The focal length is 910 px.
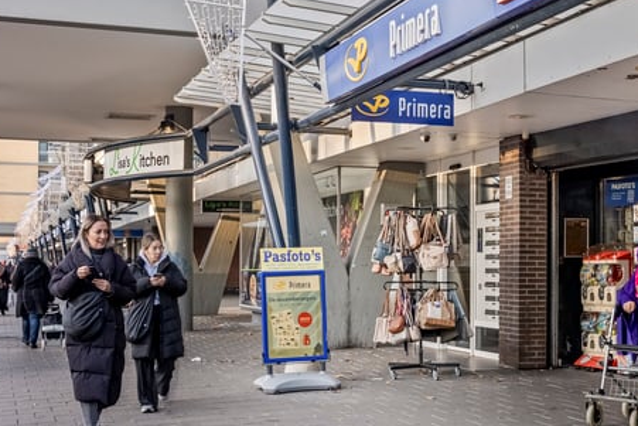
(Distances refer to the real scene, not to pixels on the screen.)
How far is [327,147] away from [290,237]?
478 centimetres

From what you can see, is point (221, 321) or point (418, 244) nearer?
point (418, 244)

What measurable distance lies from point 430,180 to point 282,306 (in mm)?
5701

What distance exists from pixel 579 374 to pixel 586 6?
528 centimetres

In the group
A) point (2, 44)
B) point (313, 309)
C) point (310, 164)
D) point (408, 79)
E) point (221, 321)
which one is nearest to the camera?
point (408, 79)

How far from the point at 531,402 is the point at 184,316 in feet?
32.5

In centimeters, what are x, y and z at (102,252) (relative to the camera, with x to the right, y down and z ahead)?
(-167, 31, 712)

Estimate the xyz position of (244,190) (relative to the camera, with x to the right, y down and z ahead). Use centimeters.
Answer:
(-181, -55, 2226)

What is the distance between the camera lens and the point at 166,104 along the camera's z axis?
701 inches

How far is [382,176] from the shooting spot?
1501 centimetres

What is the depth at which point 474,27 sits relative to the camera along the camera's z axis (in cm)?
539

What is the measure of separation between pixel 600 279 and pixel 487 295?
222cm

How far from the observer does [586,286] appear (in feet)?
37.9

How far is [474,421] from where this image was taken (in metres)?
7.99

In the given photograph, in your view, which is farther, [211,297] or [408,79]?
[211,297]

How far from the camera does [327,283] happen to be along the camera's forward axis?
14.4 metres

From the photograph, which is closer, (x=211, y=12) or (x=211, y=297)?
(x=211, y=12)

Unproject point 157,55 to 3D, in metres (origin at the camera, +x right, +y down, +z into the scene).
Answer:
(-2.40, -2.34, 13.75)

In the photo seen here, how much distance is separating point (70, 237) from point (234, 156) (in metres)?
8.99

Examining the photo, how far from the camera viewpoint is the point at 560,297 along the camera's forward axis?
11.7m

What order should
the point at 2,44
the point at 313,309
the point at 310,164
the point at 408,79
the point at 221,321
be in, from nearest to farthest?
the point at 408,79 → the point at 313,309 → the point at 2,44 → the point at 310,164 → the point at 221,321

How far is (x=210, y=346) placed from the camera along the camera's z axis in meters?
15.2

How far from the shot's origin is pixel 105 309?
22.6 feet
